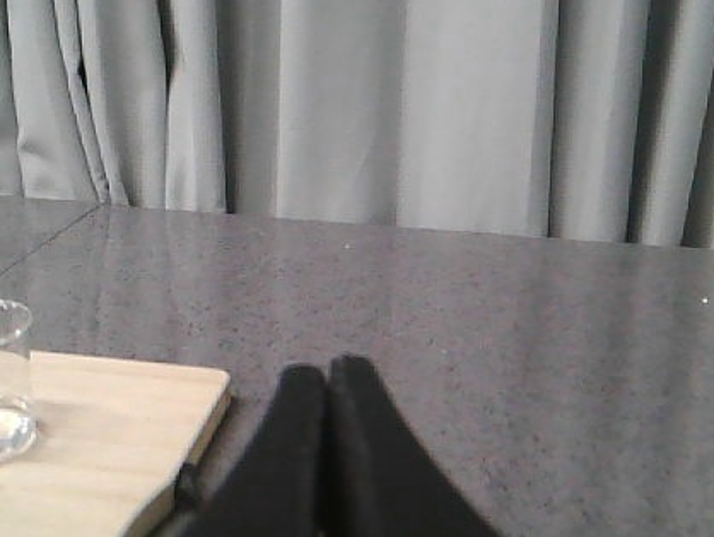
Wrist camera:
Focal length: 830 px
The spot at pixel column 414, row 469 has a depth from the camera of 8.7 cm.
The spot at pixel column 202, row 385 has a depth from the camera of 44.5 cm.
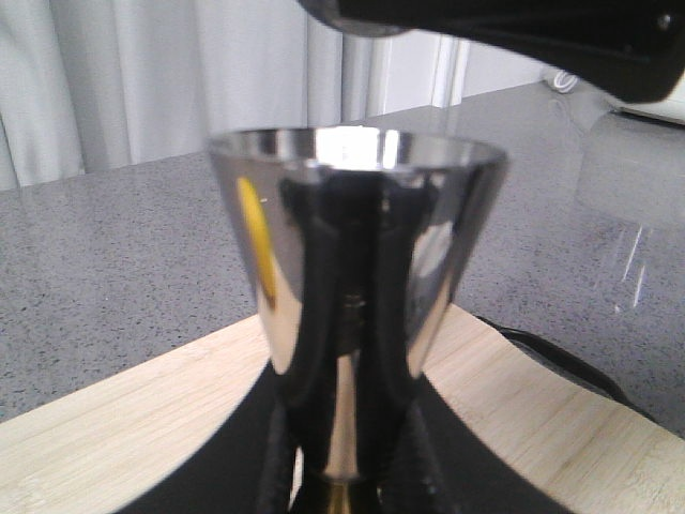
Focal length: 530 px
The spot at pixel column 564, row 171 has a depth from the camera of 63.7 cm.
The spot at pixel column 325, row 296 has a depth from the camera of 6.9 cm.
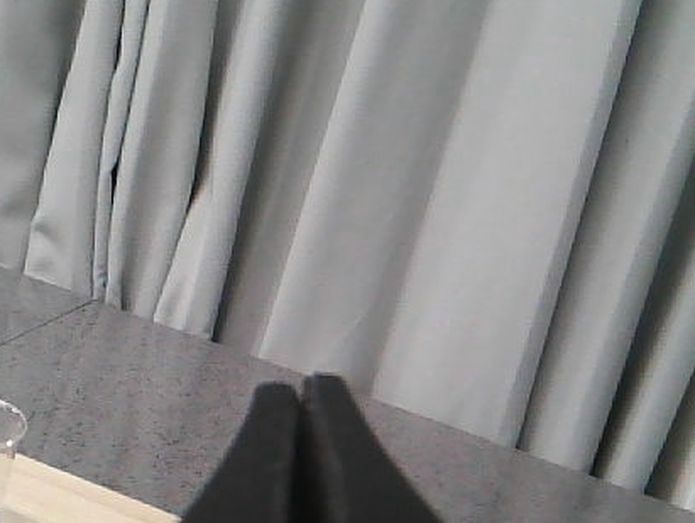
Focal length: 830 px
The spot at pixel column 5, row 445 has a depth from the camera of 35.7 cm.
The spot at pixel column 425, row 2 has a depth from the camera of 72.4 cm.
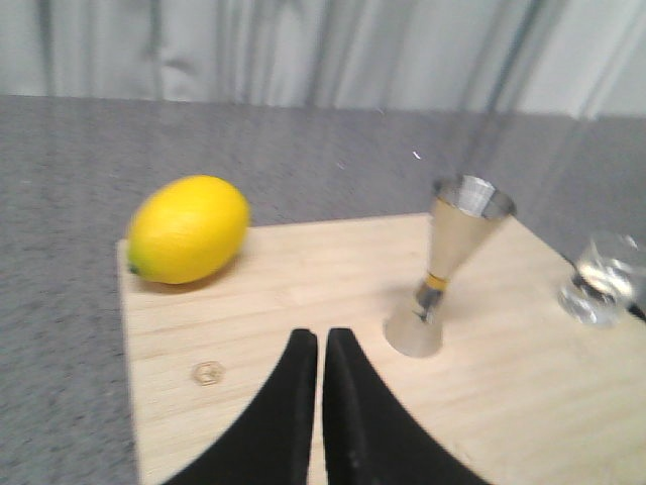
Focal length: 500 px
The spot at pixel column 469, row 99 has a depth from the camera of 85.9 cm.
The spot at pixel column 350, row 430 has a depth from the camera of 7.5 cm.
